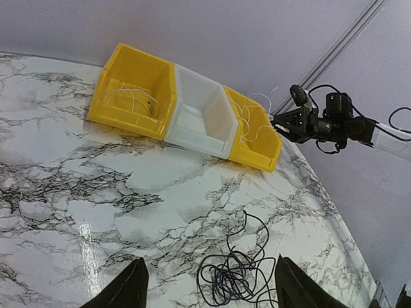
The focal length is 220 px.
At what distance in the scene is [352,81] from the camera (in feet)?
1.989

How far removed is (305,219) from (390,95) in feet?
1.623

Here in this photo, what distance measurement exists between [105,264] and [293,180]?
478mm

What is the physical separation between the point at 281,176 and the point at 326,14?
1.719 feet

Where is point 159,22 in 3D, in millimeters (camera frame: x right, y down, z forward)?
(-109, -297, 402)

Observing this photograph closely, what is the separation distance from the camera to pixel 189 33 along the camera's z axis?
1.479 ft

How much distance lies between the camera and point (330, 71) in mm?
669

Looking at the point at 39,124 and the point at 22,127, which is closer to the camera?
the point at 22,127

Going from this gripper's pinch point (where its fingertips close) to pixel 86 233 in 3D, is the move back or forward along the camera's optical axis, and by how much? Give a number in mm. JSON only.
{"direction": "forward", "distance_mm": 106}

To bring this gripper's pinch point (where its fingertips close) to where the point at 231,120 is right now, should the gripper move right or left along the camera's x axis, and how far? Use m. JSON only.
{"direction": "right", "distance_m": 0.038}

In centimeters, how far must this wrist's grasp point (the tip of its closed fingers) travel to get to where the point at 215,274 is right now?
18.0

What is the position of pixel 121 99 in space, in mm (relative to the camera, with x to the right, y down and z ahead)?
(-162, -108, 368)

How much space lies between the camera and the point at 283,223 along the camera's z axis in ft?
1.292

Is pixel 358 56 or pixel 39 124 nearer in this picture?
pixel 39 124

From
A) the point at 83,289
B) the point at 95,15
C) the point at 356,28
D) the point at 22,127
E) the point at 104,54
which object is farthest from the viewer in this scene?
the point at 356,28

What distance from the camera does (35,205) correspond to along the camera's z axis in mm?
180

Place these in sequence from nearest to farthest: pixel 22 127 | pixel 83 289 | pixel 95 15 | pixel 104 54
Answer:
pixel 83 289
pixel 22 127
pixel 95 15
pixel 104 54

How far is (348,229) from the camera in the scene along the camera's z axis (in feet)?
1.921

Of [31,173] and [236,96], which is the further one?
[236,96]

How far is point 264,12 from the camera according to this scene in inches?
18.07

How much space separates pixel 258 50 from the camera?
561 mm

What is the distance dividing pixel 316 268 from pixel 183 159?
33.8cm

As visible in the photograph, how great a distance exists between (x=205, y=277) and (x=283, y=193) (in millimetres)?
290

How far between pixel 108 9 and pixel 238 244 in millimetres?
495

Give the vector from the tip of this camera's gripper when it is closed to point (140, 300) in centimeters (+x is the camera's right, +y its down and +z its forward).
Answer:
(-3.2, 1.2, -1.2)

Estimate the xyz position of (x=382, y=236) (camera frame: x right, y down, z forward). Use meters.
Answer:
(0.536, 0.241, 0.494)

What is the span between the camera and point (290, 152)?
0.643 meters
